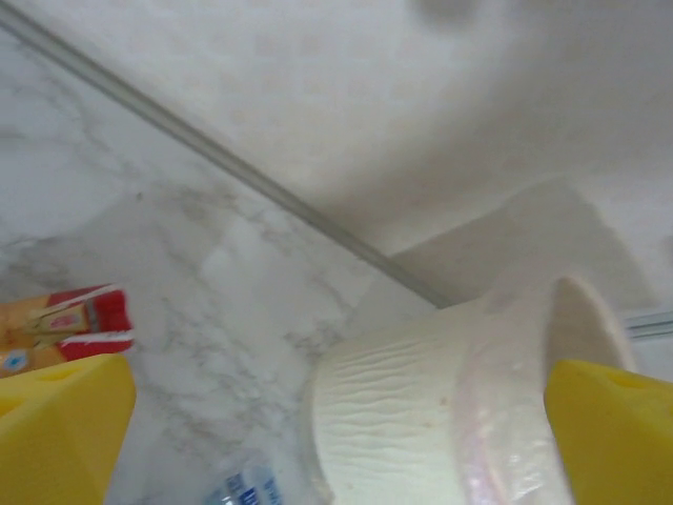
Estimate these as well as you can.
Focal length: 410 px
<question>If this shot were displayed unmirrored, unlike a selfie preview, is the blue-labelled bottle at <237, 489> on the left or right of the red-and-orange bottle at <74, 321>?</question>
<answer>Right.</answer>
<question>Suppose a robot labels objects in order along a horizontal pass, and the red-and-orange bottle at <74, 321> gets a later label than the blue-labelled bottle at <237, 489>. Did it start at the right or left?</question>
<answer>Right.</answer>
